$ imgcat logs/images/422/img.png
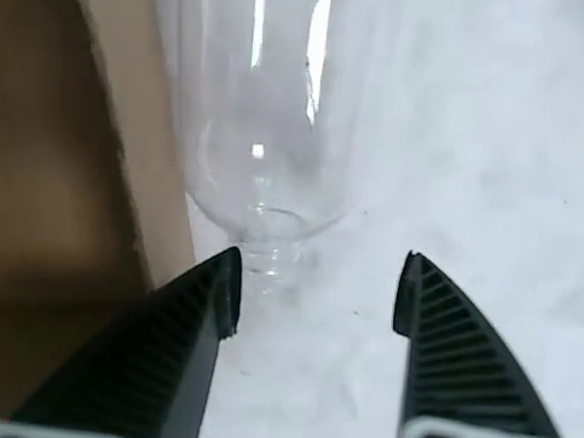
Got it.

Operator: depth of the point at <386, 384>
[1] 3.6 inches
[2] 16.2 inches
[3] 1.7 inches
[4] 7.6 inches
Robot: [4]
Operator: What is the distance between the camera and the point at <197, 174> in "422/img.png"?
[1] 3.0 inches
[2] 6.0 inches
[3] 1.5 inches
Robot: [2]
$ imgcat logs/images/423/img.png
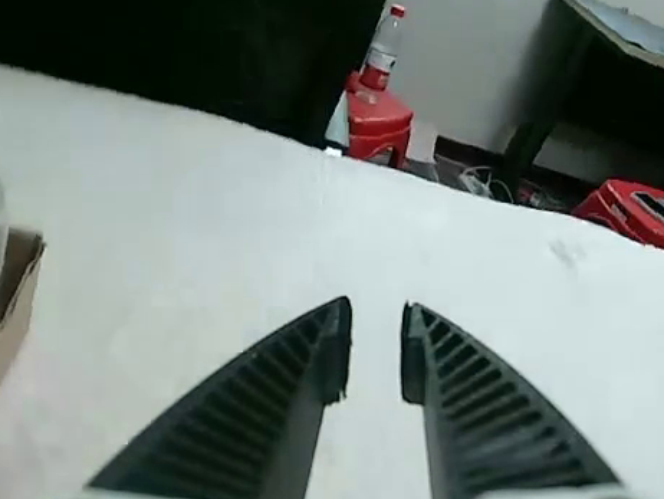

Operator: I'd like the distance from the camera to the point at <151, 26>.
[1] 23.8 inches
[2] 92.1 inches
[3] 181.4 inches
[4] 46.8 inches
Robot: [1]
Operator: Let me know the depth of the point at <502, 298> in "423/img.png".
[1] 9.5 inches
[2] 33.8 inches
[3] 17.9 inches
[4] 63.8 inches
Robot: [3]
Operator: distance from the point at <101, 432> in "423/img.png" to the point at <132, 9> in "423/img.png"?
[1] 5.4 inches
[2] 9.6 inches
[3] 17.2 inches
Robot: [3]
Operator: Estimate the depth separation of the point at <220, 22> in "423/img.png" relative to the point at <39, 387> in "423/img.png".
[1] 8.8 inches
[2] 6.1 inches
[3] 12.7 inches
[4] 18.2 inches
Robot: [3]
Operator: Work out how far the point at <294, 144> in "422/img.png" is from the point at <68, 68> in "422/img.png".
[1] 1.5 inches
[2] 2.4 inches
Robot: [2]
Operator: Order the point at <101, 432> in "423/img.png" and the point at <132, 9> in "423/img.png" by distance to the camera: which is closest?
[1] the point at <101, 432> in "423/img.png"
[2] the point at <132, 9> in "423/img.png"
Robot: [1]
